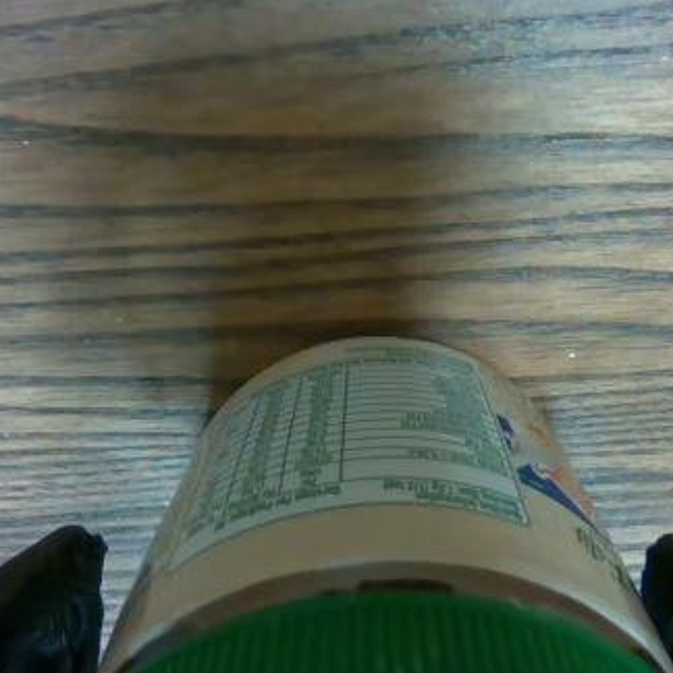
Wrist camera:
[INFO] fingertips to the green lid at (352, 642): 3.8 cm
